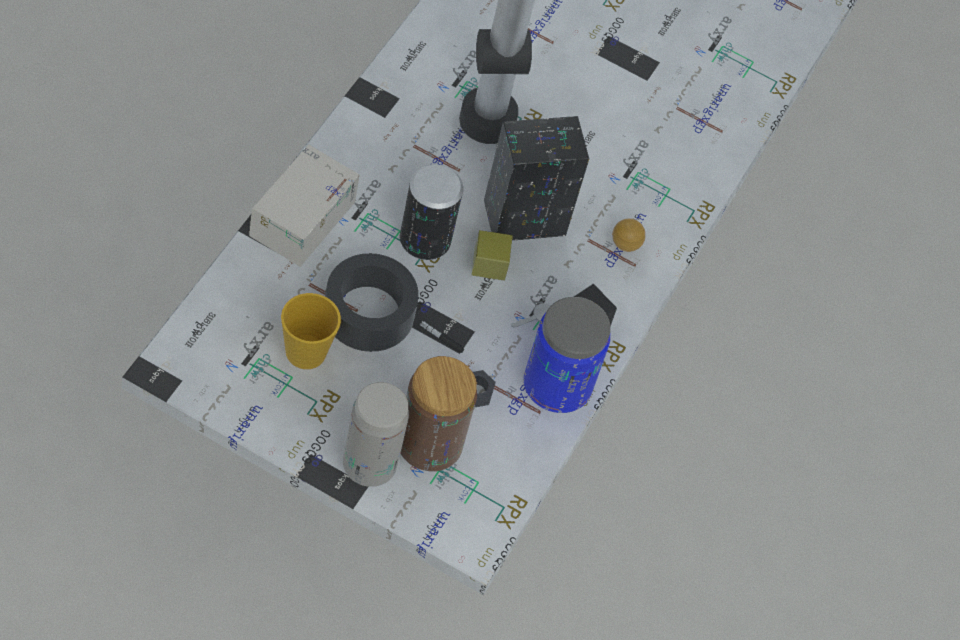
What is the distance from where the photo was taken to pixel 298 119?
12.518ft

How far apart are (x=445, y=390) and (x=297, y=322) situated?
25.1 cm

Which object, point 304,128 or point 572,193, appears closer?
point 572,193

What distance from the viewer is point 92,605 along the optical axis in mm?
3299

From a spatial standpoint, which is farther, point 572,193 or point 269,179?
point 269,179

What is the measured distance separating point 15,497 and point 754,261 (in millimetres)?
1267

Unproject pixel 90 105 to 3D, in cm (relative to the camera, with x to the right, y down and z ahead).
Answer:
(-64.2, -35.4, 377.1)

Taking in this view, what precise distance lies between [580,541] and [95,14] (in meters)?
1.241

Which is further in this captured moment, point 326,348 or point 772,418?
point 772,418

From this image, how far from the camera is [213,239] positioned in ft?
12.022

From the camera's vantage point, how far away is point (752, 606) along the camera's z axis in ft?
11.314

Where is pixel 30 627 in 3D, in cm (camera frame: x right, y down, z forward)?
(-64.2, 43.9, 326.8)

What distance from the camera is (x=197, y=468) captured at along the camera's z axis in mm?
3441

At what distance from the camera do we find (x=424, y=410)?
8.562ft

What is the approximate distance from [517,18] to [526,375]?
436mm

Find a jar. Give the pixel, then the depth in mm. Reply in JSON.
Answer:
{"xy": [375, 434], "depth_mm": 2587}

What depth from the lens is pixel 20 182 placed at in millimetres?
3671

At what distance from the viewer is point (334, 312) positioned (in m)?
2.732
